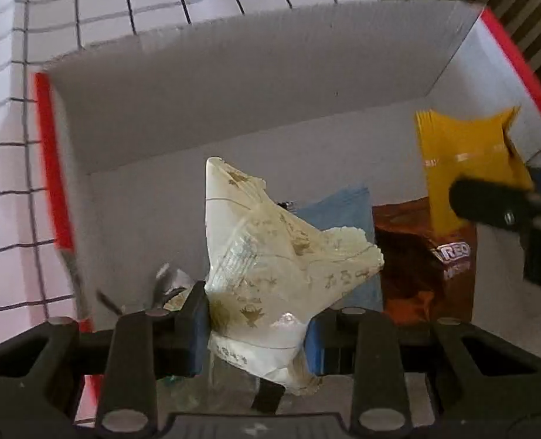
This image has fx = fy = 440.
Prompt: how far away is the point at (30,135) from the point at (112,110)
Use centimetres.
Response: 9.7 cm

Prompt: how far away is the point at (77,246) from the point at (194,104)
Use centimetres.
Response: 11.9 cm

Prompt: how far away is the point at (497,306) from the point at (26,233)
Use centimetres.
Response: 32.0 cm

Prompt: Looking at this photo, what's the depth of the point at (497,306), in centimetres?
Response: 27.7 cm

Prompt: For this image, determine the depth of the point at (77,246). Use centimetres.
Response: 15.7 cm

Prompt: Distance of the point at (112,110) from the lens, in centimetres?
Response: 22.0 cm

